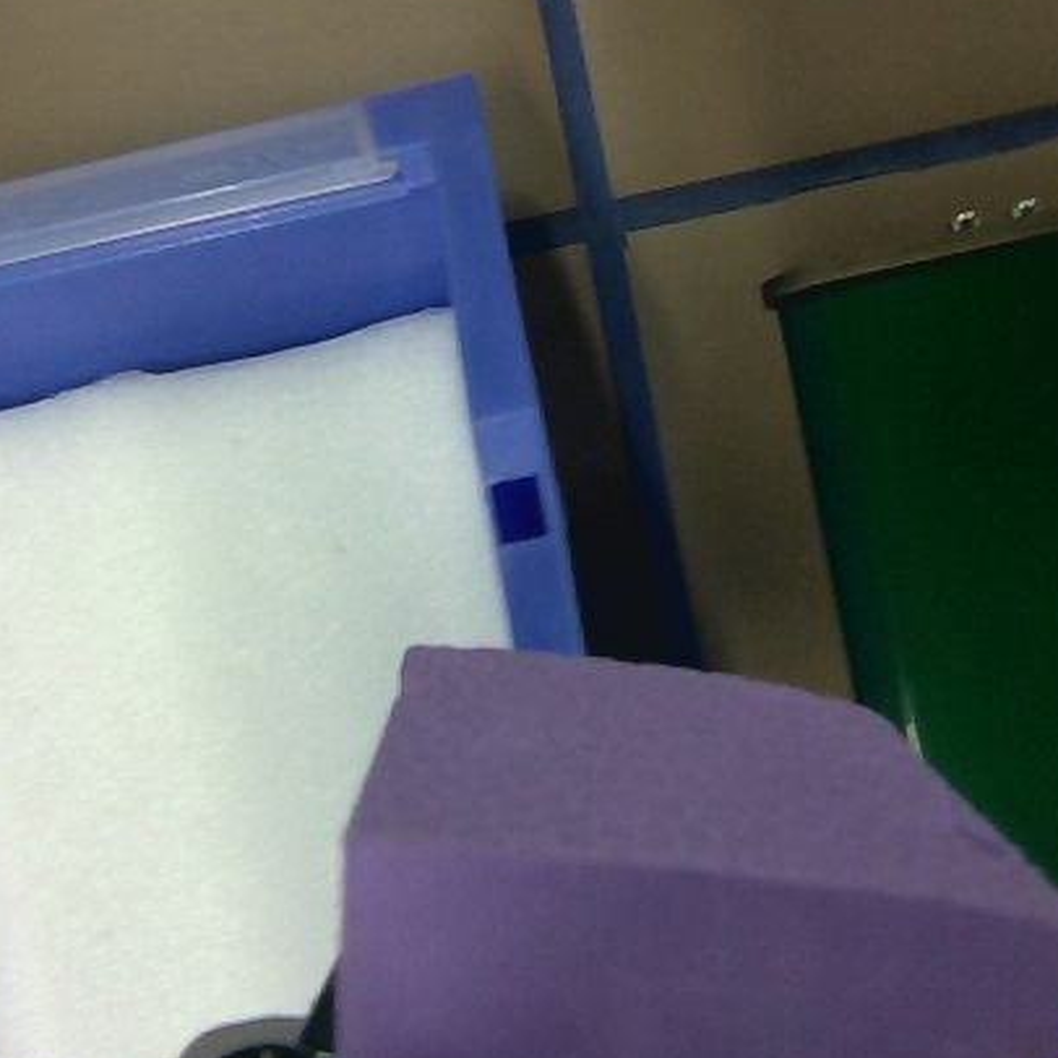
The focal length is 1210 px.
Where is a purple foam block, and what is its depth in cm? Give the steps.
Location: (655, 900)
Opposite edges: (347, 891), (1054, 891)
Size in the image = 1054 - 347 = 707 px
Real size ≈ 5.9 cm
Distance = focal length * real size / size in the image = 1210 * 5.9 / 707 = 10.1 cm
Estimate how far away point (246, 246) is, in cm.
27.8
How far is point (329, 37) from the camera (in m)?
0.34
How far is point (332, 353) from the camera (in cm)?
30.6
